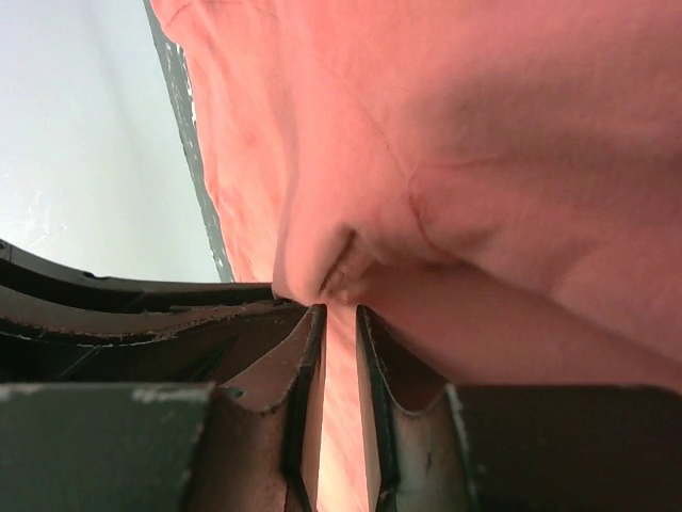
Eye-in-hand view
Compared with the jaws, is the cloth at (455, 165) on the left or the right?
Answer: right
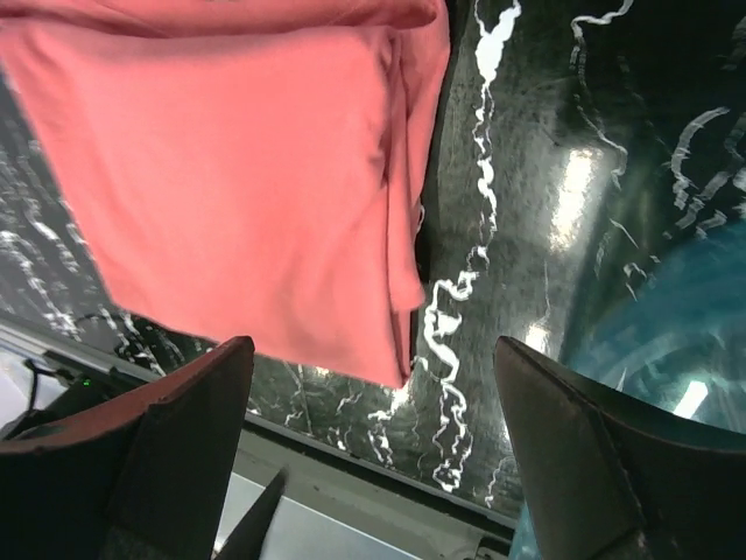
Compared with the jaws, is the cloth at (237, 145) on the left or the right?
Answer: left
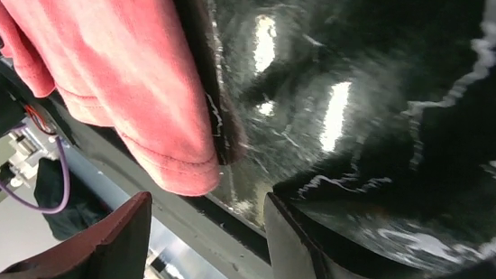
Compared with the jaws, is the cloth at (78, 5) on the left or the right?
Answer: left
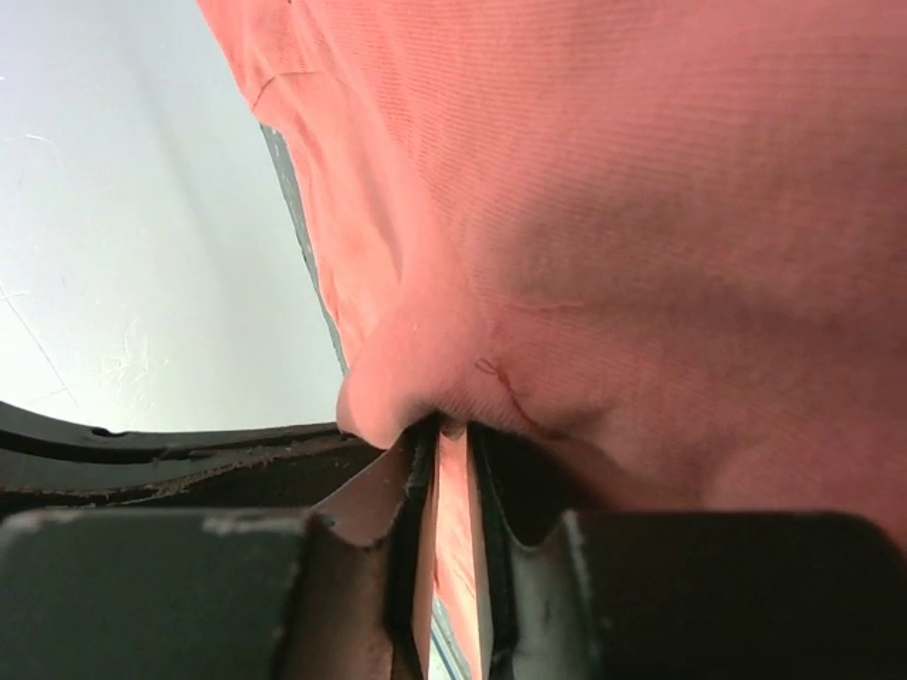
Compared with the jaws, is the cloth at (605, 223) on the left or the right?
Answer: right
